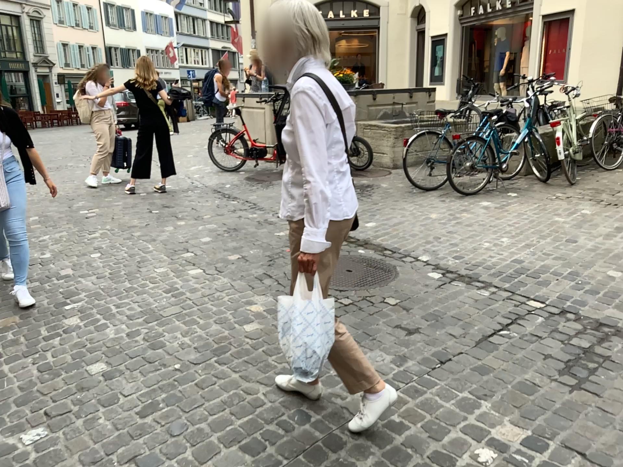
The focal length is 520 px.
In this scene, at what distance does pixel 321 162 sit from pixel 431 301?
183 centimetres

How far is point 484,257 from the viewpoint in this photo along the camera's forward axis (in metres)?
4.02

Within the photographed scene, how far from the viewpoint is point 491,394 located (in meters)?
2.29

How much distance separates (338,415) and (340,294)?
4.28 ft

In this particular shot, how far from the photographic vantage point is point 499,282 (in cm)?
358

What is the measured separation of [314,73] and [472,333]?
1.80 meters

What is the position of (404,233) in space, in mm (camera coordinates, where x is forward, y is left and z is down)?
(4656, -875, -2)

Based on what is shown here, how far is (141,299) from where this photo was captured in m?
3.41

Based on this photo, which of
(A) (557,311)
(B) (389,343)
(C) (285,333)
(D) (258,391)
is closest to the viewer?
(C) (285,333)

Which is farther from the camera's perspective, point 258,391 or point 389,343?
point 389,343

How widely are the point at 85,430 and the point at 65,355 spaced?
731mm

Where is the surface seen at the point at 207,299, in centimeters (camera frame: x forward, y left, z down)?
(338, 64, 42)

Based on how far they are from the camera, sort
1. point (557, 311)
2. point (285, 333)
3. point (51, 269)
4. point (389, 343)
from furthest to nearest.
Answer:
point (51, 269) > point (557, 311) > point (389, 343) > point (285, 333)

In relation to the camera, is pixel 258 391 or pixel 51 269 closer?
pixel 258 391

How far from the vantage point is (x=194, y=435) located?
82.4 inches

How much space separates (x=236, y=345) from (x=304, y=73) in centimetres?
158

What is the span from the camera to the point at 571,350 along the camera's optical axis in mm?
2676

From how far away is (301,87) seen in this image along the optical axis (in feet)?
5.69

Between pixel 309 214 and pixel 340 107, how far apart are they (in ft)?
1.28

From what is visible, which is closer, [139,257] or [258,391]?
[258,391]

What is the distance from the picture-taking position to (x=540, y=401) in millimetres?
2238

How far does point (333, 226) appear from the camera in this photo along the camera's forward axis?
188 centimetres

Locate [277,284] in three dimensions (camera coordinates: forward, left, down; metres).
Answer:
(3.62, 0.20, 0.35)
